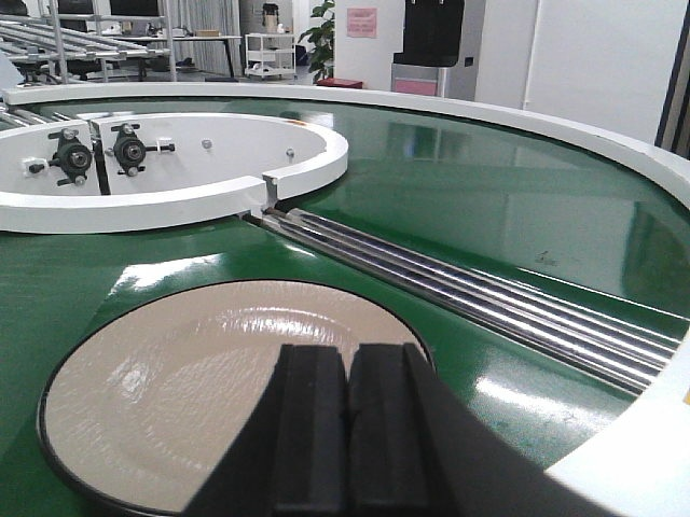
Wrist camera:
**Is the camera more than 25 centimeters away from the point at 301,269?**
Yes

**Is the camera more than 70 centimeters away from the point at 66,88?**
Yes

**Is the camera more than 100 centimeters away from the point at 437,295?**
No

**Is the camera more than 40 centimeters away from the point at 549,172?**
Yes

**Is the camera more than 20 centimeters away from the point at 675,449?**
Yes

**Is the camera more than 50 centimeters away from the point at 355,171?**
Yes

